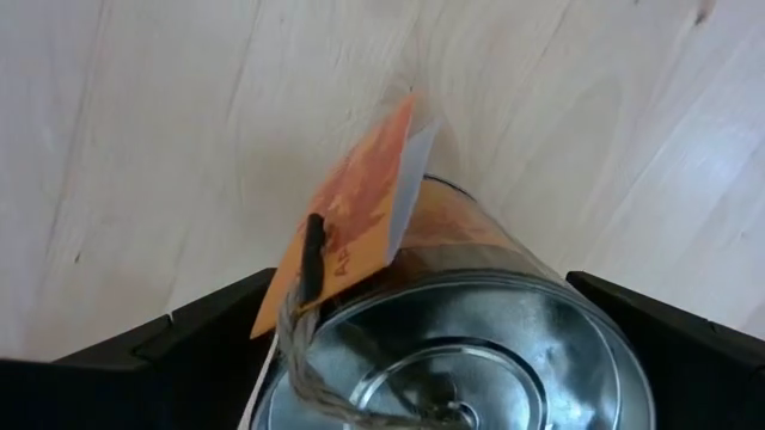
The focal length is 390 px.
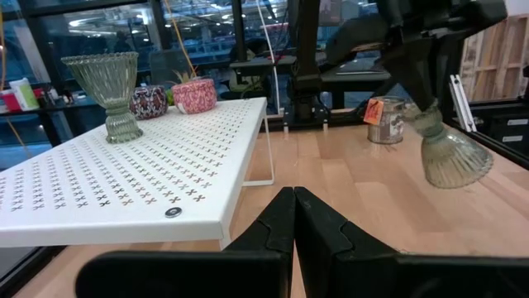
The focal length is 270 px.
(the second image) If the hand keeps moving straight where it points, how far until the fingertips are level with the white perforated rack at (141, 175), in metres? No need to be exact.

0.11 meters

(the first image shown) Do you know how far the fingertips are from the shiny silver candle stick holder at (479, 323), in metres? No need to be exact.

0.04 meters

